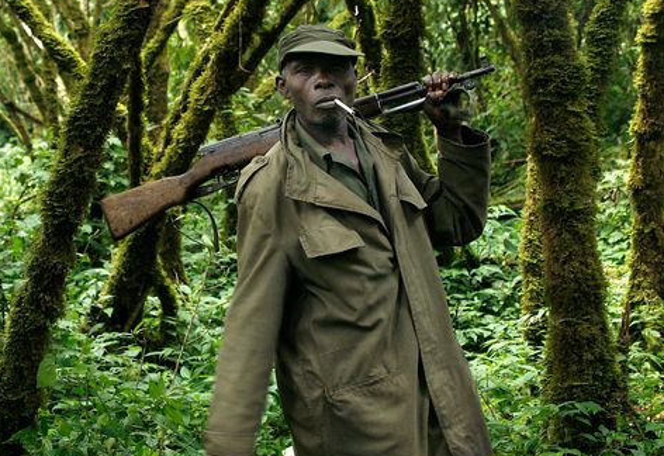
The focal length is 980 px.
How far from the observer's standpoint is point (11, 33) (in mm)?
11279

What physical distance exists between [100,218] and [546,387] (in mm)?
5277

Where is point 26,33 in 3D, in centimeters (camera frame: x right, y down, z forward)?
(-409, -261, 1297)

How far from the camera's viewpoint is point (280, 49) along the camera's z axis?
3225 mm

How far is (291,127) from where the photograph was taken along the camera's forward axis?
10.5ft

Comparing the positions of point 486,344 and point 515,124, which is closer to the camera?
point 486,344

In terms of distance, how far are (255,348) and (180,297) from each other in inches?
180

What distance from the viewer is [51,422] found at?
173 inches

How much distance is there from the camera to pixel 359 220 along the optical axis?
3002 millimetres

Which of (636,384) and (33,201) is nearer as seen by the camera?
(636,384)

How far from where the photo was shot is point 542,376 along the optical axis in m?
4.80

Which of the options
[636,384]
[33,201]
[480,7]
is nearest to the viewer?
[636,384]

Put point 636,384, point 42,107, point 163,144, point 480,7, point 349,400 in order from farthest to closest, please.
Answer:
point 480,7, point 42,107, point 163,144, point 636,384, point 349,400

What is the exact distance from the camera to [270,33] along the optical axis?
700 cm

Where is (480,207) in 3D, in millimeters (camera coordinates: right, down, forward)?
(507, -70, 3385)

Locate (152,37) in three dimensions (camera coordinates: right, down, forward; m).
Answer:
(-1.56, -1.66, 8.50)

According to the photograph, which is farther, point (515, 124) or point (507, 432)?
point (515, 124)

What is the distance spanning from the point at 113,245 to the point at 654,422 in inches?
204

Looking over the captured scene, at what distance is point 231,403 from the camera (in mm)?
2886

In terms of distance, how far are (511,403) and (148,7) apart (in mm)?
2924

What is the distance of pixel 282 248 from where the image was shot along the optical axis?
2.97 m

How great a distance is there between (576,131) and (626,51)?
11573mm
